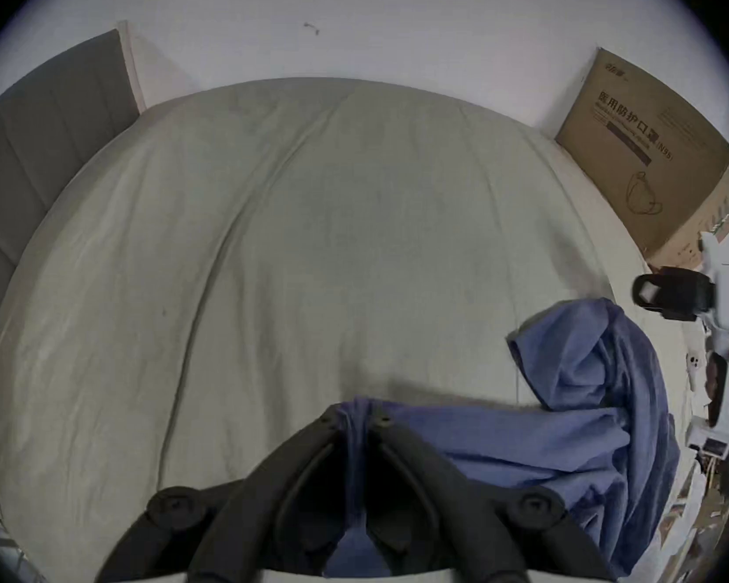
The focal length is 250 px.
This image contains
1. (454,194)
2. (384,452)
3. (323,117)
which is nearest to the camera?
(384,452)

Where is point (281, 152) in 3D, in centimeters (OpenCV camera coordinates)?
(-10.7, -18.4, 28.3)

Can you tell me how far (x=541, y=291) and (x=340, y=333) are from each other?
213 millimetres

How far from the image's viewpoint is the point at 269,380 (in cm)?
14.8

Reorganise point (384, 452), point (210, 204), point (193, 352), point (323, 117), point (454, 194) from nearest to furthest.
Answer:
point (384, 452)
point (193, 352)
point (210, 204)
point (454, 194)
point (323, 117)

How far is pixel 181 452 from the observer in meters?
0.11

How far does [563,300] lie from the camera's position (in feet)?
0.73

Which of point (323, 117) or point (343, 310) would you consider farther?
point (323, 117)

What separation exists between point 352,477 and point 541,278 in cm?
26.7

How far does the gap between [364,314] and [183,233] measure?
7.61 inches

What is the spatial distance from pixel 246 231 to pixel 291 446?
19.2 centimetres

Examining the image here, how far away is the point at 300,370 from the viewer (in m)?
0.15

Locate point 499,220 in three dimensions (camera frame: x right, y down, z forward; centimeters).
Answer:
(16.5, -8.8, 27.0)

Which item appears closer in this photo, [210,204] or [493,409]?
[493,409]

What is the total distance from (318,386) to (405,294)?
0.316 ft

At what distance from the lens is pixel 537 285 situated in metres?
0.23

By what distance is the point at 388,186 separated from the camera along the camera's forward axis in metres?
0.27

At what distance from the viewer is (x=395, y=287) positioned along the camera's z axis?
198 mm

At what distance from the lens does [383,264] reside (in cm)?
20.7

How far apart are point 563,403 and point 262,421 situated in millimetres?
241

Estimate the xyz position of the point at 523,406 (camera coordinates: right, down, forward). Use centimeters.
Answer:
(12.8, 8.9, 16.0)

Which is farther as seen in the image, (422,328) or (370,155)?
(370,155)

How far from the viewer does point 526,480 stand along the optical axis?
0.13 meters
